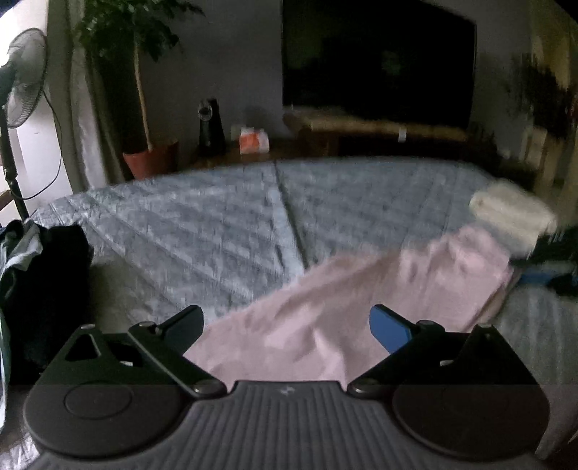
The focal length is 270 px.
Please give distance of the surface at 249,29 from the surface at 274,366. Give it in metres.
roughly 1.441 m
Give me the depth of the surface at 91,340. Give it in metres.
roughly 0.069 m
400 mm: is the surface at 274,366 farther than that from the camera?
no
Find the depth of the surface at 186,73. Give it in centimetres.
roughly 109.5 cm
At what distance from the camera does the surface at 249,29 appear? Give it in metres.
roughly 1.018 m
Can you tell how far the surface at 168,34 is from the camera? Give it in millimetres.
roughly 762 mm
